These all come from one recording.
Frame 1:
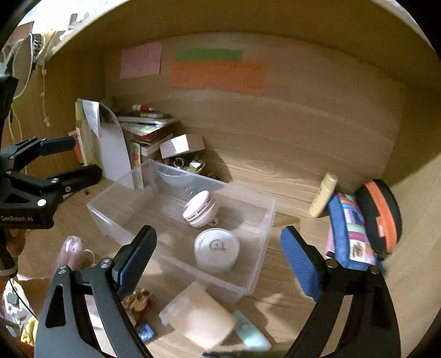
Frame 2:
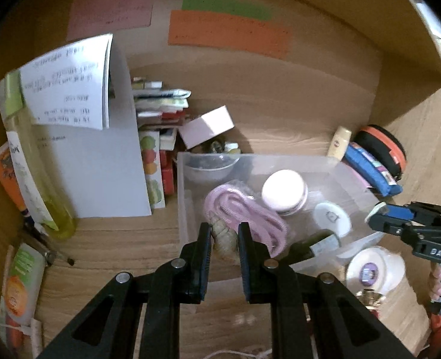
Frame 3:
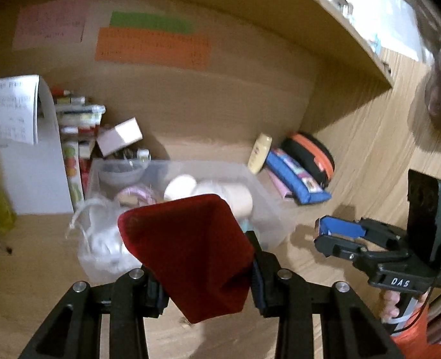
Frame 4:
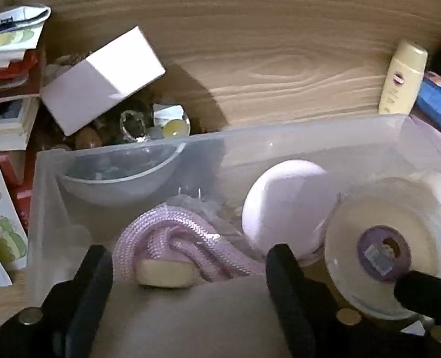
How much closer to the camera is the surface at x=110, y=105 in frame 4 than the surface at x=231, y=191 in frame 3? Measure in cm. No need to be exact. 6cm
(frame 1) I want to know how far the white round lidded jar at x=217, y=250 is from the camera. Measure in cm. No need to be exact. 22cm
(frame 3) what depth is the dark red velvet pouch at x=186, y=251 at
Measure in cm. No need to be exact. 7cm
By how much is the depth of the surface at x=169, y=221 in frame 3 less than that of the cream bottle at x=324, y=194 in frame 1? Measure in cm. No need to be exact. 22cm
